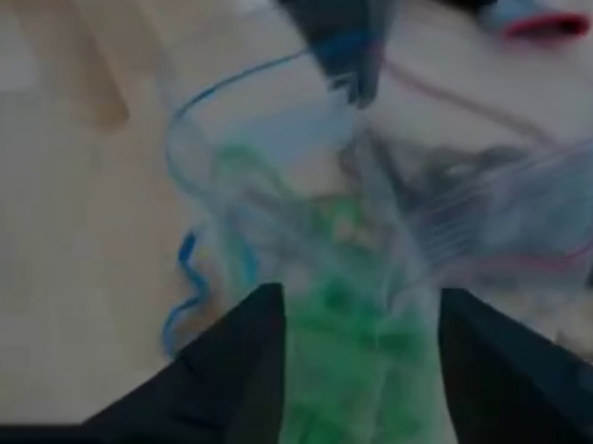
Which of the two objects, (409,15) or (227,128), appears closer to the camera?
(227,128)

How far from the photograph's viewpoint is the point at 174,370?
0.07m

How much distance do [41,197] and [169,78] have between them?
4.85 inches

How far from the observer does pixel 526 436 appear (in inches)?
2.68

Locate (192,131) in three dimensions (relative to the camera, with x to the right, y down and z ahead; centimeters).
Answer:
(-6.0, -5.2, 33.1)

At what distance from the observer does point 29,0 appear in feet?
1.37

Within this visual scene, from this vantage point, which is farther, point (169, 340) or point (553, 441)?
point (169, 340)

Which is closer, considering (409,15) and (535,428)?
(535,428)

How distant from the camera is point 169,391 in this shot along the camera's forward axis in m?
0.07

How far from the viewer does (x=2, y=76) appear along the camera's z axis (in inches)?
13.81

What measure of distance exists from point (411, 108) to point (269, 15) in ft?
0.47

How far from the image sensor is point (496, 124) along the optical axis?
0.38 metres

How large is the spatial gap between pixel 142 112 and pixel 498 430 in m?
0.31

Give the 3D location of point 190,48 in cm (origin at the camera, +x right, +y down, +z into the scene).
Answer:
(-7.4, -12.0, 39.7)

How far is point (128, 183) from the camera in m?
0.30

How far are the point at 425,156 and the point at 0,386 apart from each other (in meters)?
0.25

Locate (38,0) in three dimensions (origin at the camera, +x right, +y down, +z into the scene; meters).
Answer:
(-0.190, -0.163, 0.420)

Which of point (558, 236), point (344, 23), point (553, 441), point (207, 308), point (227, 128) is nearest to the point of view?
point (553, 441)

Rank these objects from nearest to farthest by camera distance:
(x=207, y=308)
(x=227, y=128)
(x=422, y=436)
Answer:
(x=422, y=436), (x=207, y=308), (x=227, y=128)

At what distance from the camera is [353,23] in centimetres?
19.5

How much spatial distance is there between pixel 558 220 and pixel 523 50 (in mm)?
202

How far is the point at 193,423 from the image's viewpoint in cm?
5.9
